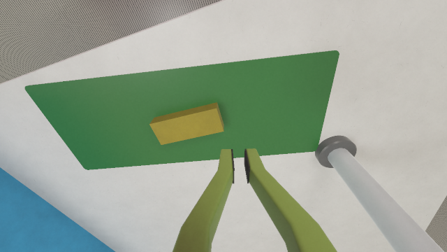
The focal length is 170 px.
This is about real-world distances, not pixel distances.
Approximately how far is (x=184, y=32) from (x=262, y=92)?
186mm

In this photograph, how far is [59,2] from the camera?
3.110 ft

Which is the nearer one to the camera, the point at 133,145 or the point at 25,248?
the point at 133,145

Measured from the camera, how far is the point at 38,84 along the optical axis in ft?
1.14

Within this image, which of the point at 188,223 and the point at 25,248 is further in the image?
the point at 25,248

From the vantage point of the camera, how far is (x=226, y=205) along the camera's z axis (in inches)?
22.12

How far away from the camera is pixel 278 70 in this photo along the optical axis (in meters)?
0.33

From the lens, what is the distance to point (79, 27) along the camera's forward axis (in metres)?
1.01

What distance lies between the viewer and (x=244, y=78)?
0.34 m

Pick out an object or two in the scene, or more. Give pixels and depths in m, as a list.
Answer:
- block [188, 124]: 0.360 m

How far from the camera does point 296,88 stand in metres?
0.35

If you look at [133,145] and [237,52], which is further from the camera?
[133,145]

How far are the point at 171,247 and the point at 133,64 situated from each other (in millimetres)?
737

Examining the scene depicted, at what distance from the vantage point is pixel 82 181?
0.50 m

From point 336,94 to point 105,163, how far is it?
594mm

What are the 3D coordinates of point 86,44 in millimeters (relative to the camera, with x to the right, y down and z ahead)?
(-855, -509, 1059)

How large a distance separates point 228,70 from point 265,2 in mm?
121

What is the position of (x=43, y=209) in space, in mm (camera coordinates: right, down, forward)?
(-574, 264, 540)
